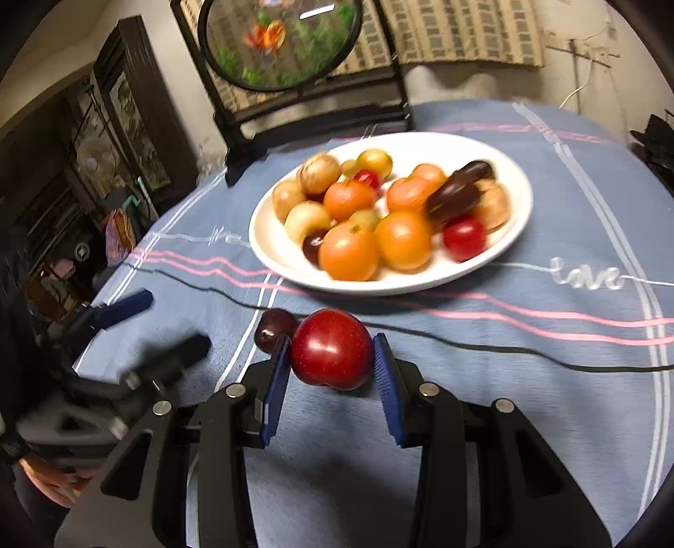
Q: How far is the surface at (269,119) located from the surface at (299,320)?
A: About 1239 millimeters.
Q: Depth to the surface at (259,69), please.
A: The surface at (259,69) sits about 337 millimeters away.
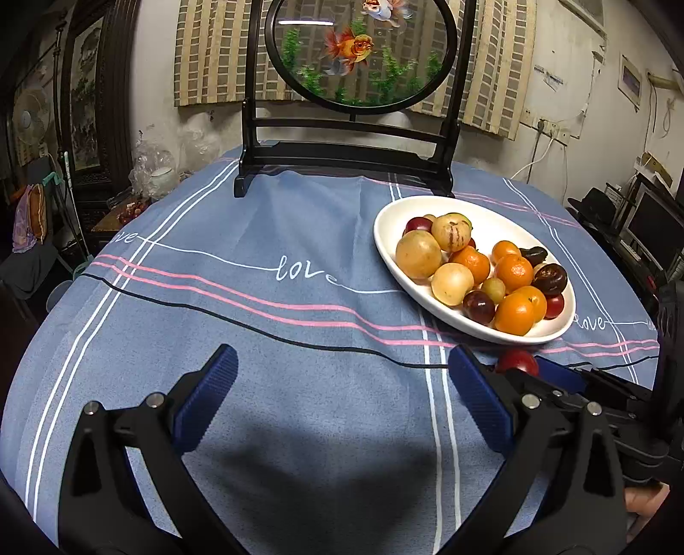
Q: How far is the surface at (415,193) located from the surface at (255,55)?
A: About 365 millimeters.
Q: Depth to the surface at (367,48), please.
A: The surface at (367,48) sits about 296 millimeters away.
